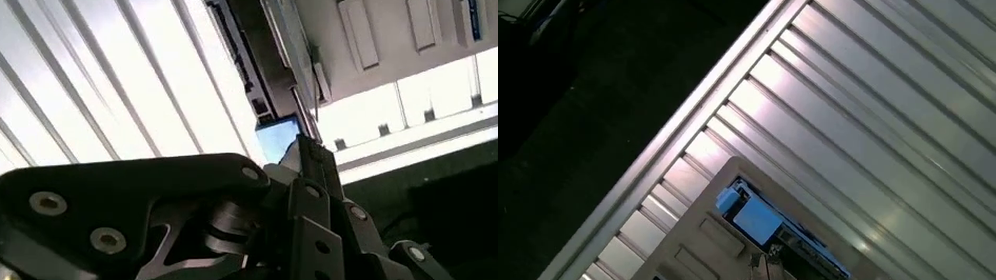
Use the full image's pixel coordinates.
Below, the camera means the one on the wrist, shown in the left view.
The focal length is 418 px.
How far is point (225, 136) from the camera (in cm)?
37.3
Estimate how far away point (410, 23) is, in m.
0.305
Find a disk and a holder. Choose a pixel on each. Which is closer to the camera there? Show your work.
Disk: at (273, 22), depth ≈ 17.6 cm
Holder: at (418, 4), depth ≈ 29.3 cm
Depths: 17.6 < 29.3
Answer: disk
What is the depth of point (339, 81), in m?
0.333
